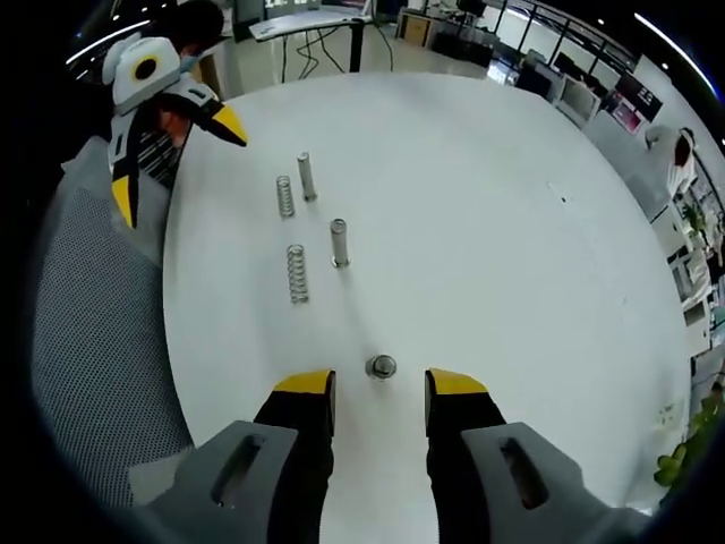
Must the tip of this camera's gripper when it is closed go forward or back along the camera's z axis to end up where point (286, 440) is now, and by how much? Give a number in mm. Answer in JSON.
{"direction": "back", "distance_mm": 70}

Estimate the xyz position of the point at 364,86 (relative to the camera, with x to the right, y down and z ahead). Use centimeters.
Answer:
(-1.5, -38.8, 40.6)

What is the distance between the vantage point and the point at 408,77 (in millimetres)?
457

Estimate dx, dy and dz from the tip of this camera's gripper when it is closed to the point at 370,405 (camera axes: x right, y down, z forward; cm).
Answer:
(-0.4, 4.8, 4.4)

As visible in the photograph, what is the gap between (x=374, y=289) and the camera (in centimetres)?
21.4

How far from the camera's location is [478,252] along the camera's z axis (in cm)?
24.2

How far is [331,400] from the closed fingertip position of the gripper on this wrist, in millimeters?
43

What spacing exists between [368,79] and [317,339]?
0.546 m

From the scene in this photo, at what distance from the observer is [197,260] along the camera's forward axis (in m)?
0.210

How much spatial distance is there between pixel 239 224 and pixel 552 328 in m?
0.370

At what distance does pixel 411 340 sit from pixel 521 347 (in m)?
0.119

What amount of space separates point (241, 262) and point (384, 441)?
209 millimetres

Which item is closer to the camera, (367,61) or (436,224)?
(436,224)

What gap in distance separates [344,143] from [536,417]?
1.350 feet

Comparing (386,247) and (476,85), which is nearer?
(386,247)

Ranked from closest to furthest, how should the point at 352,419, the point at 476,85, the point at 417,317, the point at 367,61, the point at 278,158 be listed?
the point at 352,419 → the point at 417,317 → the point at 278,158 → the point at 476,85 → the point at 367,61

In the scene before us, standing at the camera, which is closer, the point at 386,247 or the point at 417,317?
the point at 417,317

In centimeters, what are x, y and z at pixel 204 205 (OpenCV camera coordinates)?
(-21.0, -7.8, 24.2)

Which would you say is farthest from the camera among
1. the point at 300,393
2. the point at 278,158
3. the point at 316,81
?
the point at 316,81

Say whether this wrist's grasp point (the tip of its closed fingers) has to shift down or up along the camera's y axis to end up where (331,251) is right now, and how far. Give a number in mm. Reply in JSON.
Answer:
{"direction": "up", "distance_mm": 78}

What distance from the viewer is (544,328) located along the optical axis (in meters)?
0.209

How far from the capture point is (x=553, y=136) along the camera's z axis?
44.9 cm

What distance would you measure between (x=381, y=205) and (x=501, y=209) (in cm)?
16.2

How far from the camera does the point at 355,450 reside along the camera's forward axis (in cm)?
15.1

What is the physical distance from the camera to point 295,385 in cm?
8.9

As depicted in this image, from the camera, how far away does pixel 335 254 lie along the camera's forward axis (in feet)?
0.668

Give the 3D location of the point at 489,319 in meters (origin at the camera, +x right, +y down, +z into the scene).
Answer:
(0.116, 0.050, 0.210)
